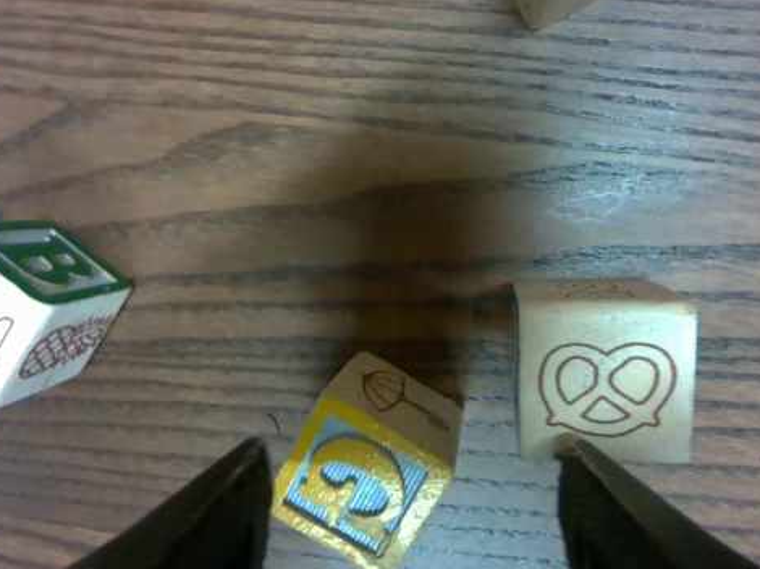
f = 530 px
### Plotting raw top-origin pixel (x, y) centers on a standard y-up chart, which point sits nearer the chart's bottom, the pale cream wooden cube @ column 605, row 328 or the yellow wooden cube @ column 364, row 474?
The pale cream wooden cube.

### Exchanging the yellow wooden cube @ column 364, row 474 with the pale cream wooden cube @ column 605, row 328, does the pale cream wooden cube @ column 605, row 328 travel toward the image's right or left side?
Left.

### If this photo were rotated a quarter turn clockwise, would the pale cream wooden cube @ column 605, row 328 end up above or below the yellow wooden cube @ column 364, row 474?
Below.

